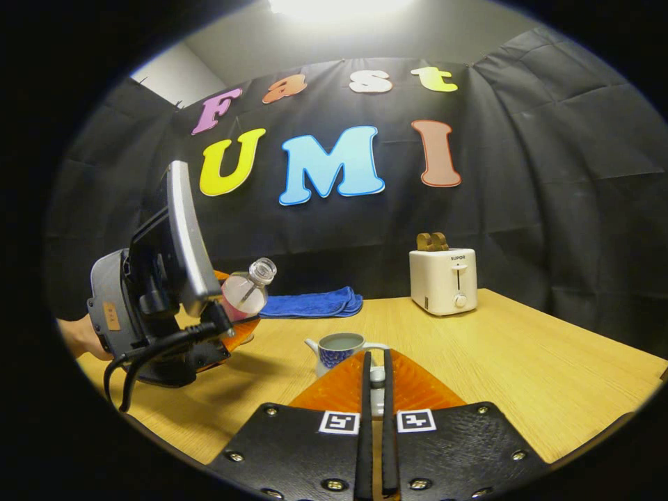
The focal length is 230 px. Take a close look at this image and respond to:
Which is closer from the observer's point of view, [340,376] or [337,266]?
[340,376]

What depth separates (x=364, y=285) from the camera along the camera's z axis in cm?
71.3

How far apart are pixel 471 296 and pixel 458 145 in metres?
0.647

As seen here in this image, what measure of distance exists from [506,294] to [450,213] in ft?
1.242

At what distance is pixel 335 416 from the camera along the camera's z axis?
0.060 metres

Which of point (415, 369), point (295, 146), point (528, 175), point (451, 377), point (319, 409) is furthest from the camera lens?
point (295, 146)

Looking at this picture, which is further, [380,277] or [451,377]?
[380,277]

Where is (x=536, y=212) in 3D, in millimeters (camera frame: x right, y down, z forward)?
(647, -152, 489)

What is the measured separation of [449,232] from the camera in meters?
0.660

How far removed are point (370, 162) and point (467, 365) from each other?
72.3 centimetres

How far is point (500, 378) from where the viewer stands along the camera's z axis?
0.530ft

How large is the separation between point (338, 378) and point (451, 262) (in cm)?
41.6

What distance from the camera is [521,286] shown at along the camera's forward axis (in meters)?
0.527

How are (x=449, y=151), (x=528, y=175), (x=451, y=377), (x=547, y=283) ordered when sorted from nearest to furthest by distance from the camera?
(x=451, y=377)
(x=547, y=283)
(x=528, y=175)
(x=449, y=151)

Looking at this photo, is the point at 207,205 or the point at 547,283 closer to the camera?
the point at 547,283

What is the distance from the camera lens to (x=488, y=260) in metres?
0.620

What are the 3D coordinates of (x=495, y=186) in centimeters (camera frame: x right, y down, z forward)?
(56.8, -27.5, 61.4)

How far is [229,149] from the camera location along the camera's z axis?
821 mm

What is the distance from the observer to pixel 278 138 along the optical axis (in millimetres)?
801

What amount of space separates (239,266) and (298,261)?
0.796 feet

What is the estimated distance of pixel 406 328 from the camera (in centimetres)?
40.9

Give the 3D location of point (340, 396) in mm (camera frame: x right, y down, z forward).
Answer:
(-1, 75, 81)

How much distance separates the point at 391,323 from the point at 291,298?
365mm
